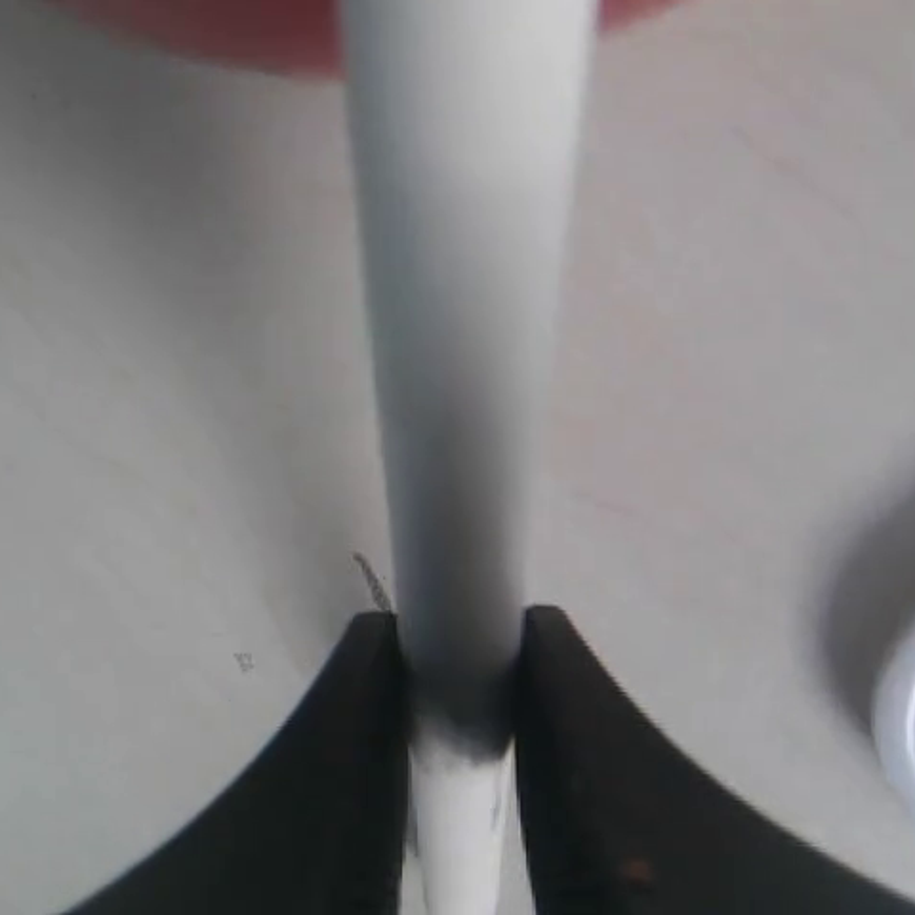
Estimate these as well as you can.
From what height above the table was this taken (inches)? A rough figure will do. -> The lens's height over the table is 6 inches.
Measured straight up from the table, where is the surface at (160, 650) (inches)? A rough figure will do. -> Measured up from the table, the surface at (160, 650) is at 0 inches.
